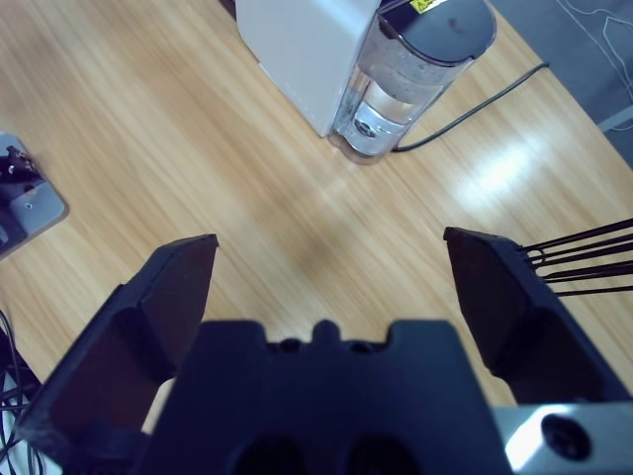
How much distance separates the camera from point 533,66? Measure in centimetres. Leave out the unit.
48.0
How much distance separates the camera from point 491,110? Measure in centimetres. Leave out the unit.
43.9
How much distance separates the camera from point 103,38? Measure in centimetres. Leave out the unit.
33.4
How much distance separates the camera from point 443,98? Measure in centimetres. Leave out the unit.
42.3
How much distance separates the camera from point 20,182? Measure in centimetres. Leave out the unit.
26.5
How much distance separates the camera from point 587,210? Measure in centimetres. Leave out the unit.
43.9
